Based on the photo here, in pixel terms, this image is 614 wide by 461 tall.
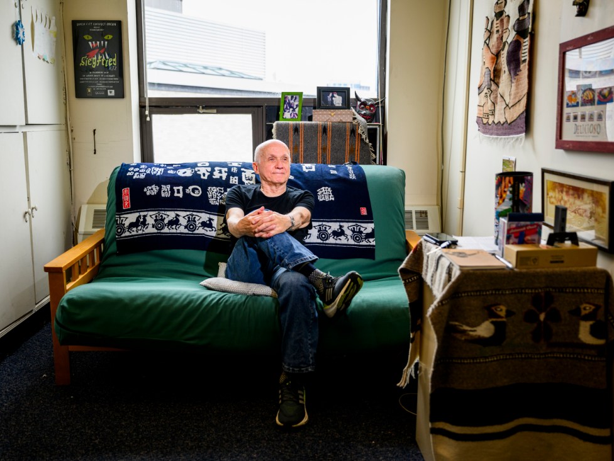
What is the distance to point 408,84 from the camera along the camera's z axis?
11.7ft

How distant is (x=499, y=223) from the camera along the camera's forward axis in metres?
1.77

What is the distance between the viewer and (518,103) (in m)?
2.41

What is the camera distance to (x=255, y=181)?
2874 mm

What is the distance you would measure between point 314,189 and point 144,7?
1.81 m

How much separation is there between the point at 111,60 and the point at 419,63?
1.87m

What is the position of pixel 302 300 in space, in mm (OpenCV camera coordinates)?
(-15, 255, 2139)

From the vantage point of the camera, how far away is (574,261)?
1.61 m

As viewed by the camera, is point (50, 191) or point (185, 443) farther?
point (50, 191)

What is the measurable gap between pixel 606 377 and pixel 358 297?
36.2 inches

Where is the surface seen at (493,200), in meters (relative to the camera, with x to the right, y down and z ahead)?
(0.88, -0.14, 2.78)

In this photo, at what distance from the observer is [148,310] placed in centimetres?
222

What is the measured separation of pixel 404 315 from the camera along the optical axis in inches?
87.4

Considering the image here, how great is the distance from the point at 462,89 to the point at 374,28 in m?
0.90

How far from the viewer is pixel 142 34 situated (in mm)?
3673

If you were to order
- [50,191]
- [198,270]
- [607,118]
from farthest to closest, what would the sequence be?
[50,191], [198,270], [607,118]

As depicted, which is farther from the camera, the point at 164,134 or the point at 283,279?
the point at 164,134

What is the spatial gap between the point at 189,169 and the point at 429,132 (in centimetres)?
154

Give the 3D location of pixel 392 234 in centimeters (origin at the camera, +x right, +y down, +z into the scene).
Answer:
(41, 2, 283)

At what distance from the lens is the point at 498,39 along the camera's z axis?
2.61m

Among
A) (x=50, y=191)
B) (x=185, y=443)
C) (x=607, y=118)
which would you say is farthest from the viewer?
(x=50, y=191)

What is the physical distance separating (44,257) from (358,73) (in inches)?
87.5

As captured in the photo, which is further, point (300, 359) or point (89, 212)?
point (89, 212)
